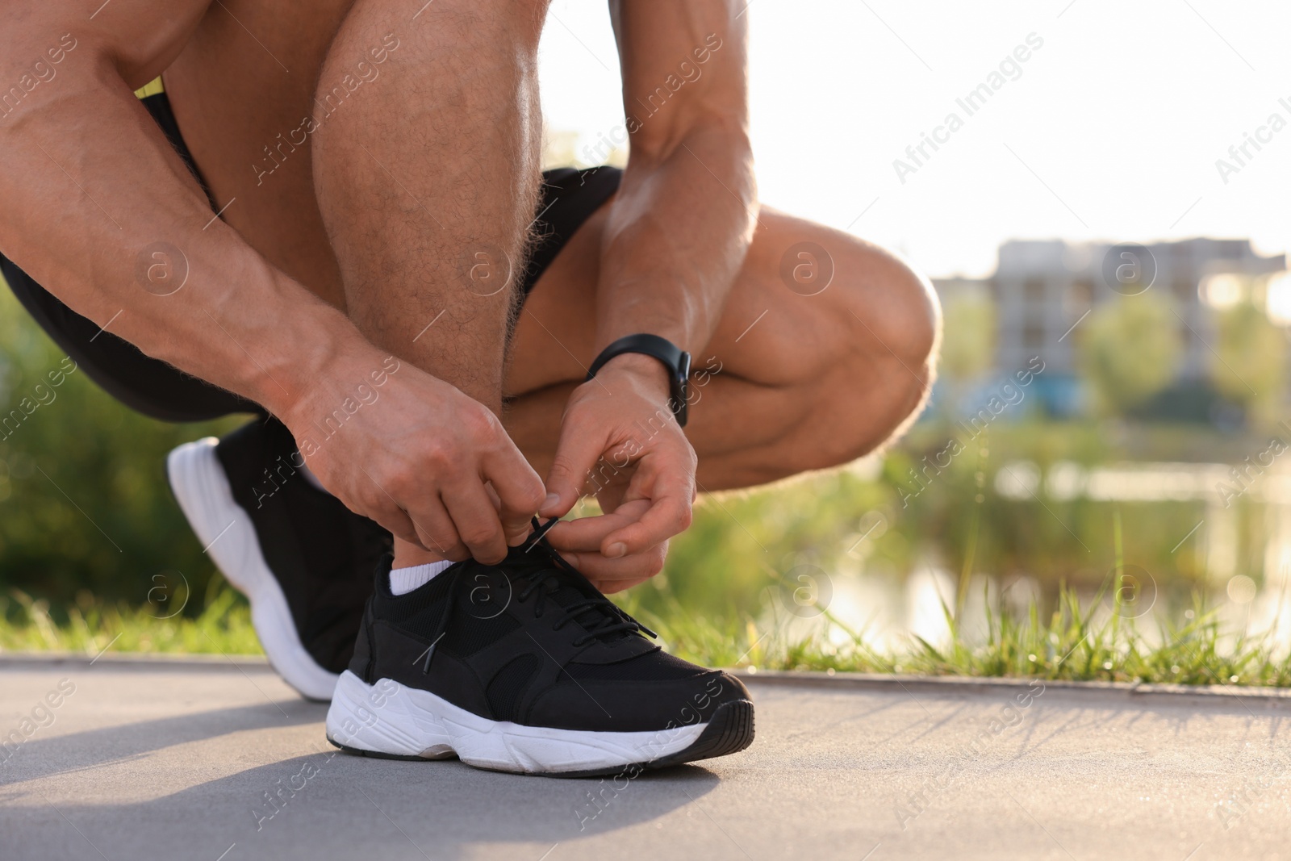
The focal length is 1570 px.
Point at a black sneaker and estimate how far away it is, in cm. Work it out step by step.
Position in the image: (528, 678)
Endpoints: (354, 654), (749, 709)
Apparent size = sqrt((749 - 354)^2 + (709 - 654)^2) = 399 px
True size ≈ 26.8 cm
Depth = focal length * true size / apparent size = 1570 * 26.8 / 399 = 105.5 cm
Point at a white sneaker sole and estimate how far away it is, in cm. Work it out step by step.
Position in the image: (490, 740)
Endpoints: (327, 716), (741, 748)
Apparent size = sqrt((741 - 327)^2 + (748 - 716)^2) = 415 px
True size ≈ 27.9 cm
Depth = focal length * true size / apparent size = 1570 * 27.9 / 415 = 105.5 cm
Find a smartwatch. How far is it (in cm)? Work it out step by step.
Position in the image: (664, 357)
Endpoints: (615, 341), (688, 385)
Apparent size = sqrt((688 - 615)^2 + (385 - 341)^2) = 85 px
True size ≈ 6.3 cm
Depth = focal length * true size / apparent size = 1570 * 6.3 / 85 = 116.4 cm
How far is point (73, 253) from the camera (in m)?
0.958
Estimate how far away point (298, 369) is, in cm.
94.5
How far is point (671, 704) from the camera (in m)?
1.007
